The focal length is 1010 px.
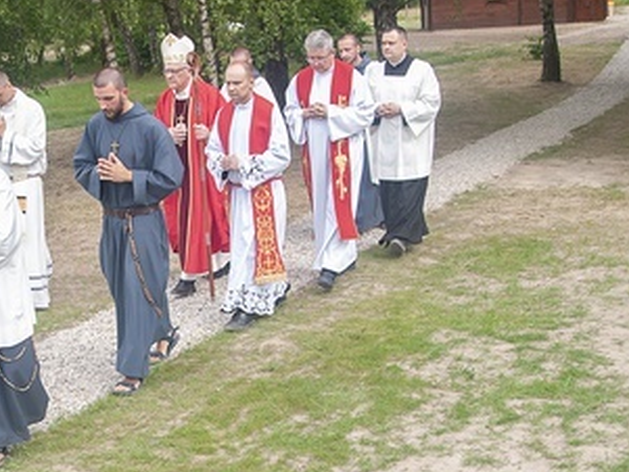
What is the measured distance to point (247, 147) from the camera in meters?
8.81

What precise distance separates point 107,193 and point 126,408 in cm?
166

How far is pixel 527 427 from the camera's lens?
21.1 ft

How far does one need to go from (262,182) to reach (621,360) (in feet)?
10.3

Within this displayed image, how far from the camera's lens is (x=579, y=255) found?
402 inches

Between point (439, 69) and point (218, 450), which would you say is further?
point (439, 69)

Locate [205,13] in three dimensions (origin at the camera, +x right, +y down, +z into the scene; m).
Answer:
(-1.81, -3.67, 16.79)

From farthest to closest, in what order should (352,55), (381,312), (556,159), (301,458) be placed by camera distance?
(556,159), (352,55), (381,312), (301,458)

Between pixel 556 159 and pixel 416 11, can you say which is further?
pixel 416 11

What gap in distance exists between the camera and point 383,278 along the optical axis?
10.00 meters

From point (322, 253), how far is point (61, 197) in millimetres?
8352

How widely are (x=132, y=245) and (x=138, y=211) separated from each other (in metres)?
0.27

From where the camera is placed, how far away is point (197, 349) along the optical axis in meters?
8.29

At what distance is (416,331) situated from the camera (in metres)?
8.33

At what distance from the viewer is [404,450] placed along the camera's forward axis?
6163mm

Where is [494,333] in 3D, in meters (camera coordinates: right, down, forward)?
(1.37, 0.76, 8.17)

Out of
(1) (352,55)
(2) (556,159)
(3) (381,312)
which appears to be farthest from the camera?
(2) (556,159)

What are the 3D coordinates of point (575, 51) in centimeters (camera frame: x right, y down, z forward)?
(820, -590, 3440)

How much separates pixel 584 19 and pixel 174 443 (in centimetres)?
4587

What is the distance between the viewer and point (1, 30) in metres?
19.0

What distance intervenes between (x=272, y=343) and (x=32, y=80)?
548 inches

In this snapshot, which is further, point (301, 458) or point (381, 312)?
point (381, 312)

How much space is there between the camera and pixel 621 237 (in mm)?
10826
